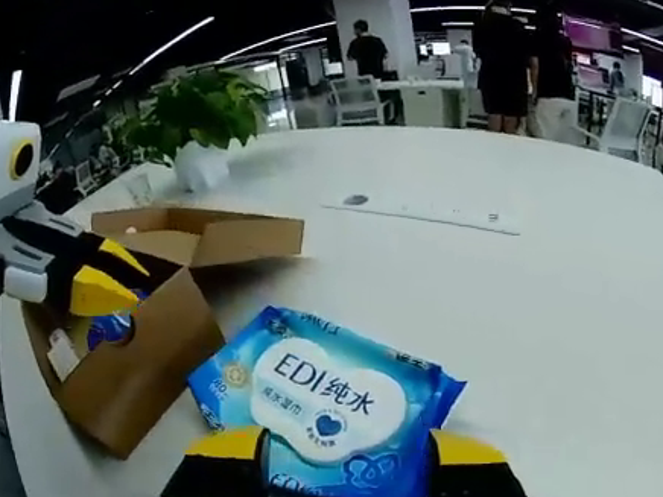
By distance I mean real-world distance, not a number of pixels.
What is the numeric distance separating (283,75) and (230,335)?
6550 millimetres

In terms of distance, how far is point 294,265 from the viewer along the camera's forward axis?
1.251 ft

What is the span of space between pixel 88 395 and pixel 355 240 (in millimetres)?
336

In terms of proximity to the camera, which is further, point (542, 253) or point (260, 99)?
point (260, 99)

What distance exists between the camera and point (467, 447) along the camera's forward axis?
0.235ft

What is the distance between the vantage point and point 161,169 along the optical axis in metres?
1.234

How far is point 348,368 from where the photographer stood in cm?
20.1

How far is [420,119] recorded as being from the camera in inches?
115.14

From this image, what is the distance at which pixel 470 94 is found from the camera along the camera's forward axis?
2582 mm

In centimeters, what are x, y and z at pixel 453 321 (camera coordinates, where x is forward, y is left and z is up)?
(26.0, -10.7, -6.2)

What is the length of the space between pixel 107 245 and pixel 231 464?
0.196 meters

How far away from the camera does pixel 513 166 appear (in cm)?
56.6

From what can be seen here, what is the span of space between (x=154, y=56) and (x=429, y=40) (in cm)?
528.9

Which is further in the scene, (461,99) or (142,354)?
(461,99)

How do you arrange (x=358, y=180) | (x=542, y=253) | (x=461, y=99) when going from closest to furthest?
(x=542, y=253)
(x=358, y=180)
(x=461, y=99)

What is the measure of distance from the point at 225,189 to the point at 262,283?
1.391 ft

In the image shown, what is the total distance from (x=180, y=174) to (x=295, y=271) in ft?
1.786

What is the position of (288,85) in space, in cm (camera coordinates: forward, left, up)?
(579.2, 87.8, 325.8)

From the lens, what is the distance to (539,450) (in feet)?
0.475

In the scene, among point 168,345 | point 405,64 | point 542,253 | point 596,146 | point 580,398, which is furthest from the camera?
point 405,64

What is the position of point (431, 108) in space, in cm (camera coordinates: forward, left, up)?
(281.0, -94.0, 137.9)

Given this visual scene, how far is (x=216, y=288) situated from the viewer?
0.370 metres

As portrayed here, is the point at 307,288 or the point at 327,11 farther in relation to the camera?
the point at 327,11
